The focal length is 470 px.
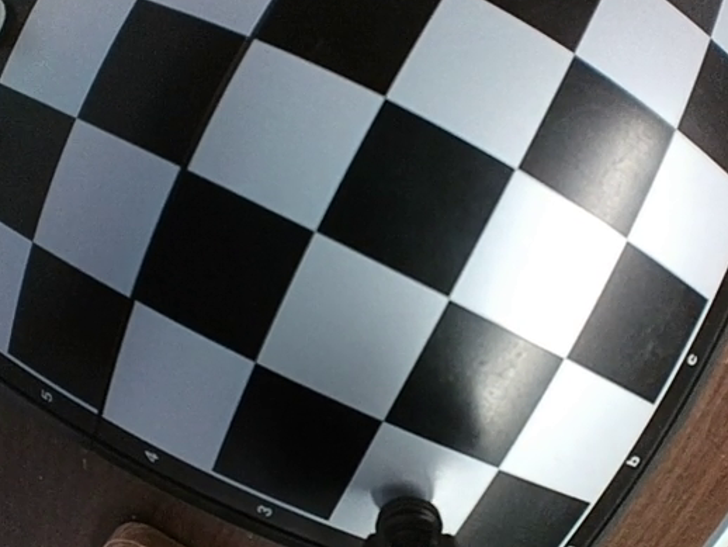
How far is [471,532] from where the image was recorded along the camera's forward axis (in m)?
0.107

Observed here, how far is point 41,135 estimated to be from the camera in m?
0.095

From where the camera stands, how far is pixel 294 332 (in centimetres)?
10.1

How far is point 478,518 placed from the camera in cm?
10.6

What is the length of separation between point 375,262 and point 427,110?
34 millimetres

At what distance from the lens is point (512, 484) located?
0.345 feet

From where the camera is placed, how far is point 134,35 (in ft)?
0.304

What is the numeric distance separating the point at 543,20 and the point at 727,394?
12.9 centimetres

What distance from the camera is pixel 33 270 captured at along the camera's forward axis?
3.91 inches

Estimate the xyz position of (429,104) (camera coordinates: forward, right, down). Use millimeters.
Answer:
(95, 13, -36)

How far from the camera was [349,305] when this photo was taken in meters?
0.100

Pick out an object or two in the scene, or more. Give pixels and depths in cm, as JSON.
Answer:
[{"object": "board", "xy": [408, 213], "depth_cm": 9.7}]

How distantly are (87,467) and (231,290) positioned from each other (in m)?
0.084

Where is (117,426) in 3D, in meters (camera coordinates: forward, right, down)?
(0.104, -0.063, 0.037)

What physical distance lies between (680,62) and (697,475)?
133 mm
